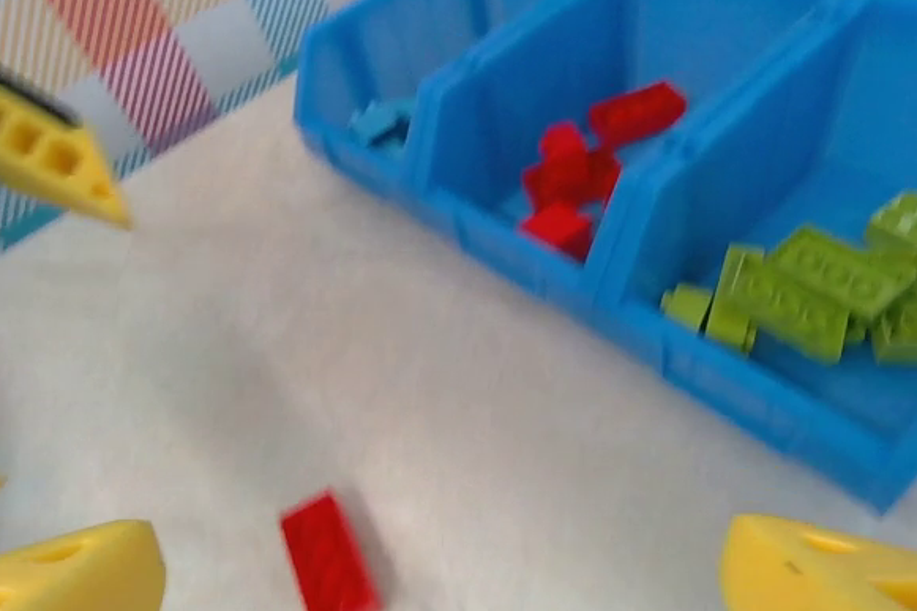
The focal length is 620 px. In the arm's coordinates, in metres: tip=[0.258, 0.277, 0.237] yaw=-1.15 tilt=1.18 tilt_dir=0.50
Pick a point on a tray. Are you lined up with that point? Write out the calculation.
Tray: pixel (752, 397)
Going straight down, the gripper lands: below the image
Gap right in the image ≈ 0.114 m
Gap up in the image ≈ 0.120 m
Image right, in the arm's axes = (cos(yaw), sin(yaw)) = (cos(-1.15), sin(-1.15)) = (0.408, -0.913)
Image up, in the arm's axes = (-sin(yaw), cos(yaw)) = (0.913, 0.408)
Move = gap right · image right + gap up · image up = 0.114 · (0.408, -0.913) + 0.120 · (0.913, 0.408) = (0.156, -0.055) m
Goal = tip + move = (0.258, 0.277) + (0.156, -0.055) = (0.414, 0.222) m
Distance to move = √(0.156² + (-0.055)²) = 0.165 m
Lined up (within 0.02 m)? 0.165 ≥ 0.02, so no
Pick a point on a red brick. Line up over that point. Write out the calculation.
Red brick: pixel (330, 562)
Going straight down, the gripper lands: below the image
Gap right in the image ≈ -0.091 m
Gap up in the image ≈ 0.073 m
Image right, in the arm's axes = (cos(yaw), sin(yaw)) = (cos(-1.15), sin(-1.15)) = (0.408, -0.913)
Image up, in the arm's axes = (-sin(yaw), cos(yaw)) = (0.913, 0.408)
Move = gap right · image right + gap up · image up = -0.091 · (0.408, -0.913) + 0.073 · (0.913, 0.408) = (0.030, 0.113) m
Goal = tip + move = (0.258, 0.277) + (0.030, 0.113) = (0.288, 0.390) m
Distance to move = √(0.030² + 0.113²) = 0.117 m
Lined up before the move (within 0.02 m)? 0.117 ≥ 0.02, so no
